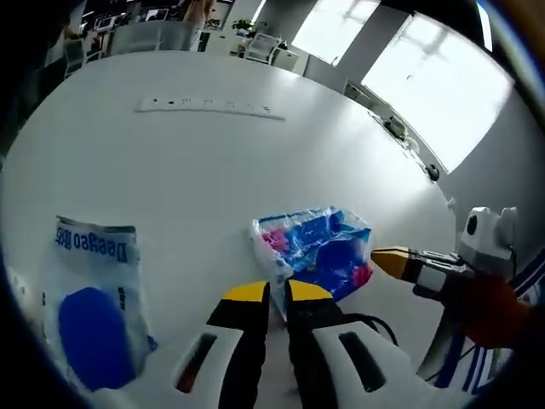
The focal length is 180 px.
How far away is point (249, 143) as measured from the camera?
0.826ft

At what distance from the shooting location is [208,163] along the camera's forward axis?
7.83 inches

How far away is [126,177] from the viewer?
0.140 metres

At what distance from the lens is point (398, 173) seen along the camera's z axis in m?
0.527

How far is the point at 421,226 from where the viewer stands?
38.6 cm

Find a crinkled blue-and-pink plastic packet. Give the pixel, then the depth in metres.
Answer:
[319, 247], 0.168 metres

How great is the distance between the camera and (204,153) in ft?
0.674

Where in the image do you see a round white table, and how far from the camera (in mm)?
[221, 162], 209 mm

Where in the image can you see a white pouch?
[94, 298]

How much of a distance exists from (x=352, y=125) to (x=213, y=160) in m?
0.564

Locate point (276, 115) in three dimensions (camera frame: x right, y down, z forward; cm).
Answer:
(-0.3, -18.3, 34.5)

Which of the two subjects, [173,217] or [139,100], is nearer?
[173,217]

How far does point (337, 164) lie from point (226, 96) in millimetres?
267

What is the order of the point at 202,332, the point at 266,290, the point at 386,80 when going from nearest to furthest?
the point at 202,332 → the point at 266,290 → the point at 386,80

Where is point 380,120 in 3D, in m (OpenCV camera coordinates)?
(0.802, -0.646, 1.137)

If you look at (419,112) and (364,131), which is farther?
(419,112)

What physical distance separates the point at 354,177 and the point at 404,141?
1.381m

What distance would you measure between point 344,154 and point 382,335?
1.164 ft

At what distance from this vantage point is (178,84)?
0.283 metres

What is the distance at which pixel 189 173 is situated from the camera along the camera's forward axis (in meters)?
0.180
